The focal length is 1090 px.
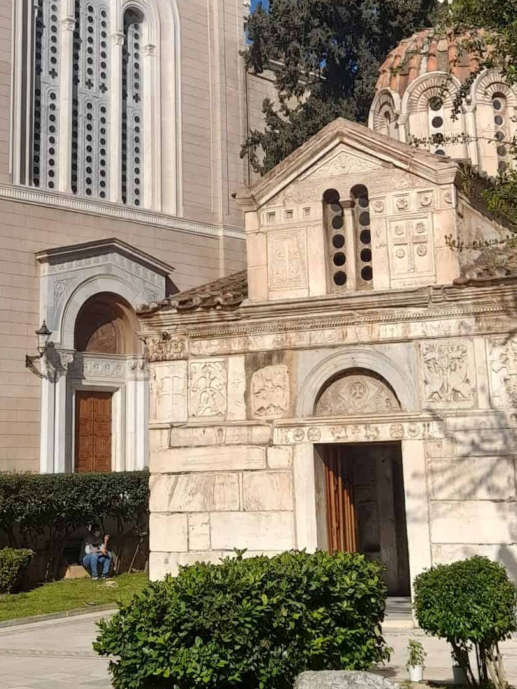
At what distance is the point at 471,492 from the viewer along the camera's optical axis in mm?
14823

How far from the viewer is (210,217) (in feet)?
103

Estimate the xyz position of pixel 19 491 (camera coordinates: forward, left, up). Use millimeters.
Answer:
(23501, 5049, -3046)

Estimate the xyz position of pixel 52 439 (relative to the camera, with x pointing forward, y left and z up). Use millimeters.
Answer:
(26036, 4860, -2175)

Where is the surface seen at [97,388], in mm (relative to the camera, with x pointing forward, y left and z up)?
(27649, 4051, -1051)

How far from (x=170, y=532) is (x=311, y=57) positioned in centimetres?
1695

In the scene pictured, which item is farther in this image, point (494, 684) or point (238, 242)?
point (238, 242)

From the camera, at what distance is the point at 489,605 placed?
9.52 metres

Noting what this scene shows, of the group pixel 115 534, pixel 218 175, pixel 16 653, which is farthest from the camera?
pixel 218 175

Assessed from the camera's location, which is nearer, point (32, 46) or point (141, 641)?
point (141, 641)

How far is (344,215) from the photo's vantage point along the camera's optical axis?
16196 mm

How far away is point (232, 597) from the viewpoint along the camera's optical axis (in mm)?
9172

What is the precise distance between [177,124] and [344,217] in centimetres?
1542

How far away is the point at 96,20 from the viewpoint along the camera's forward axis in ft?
97.4

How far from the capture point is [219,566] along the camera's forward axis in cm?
974

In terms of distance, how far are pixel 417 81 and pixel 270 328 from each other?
8637 mm

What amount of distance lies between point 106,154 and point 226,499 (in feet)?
50.6

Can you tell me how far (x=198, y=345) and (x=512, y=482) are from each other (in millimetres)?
5015

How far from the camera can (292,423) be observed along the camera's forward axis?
1591 cm

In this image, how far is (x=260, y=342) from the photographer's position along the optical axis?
53.4 ft

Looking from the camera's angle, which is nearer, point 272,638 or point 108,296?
point 272,638

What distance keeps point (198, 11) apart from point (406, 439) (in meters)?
20.6

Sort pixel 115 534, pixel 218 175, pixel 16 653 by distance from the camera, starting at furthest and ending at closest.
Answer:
pixel 218 175 → pixel 115 534 → pixel 16 653
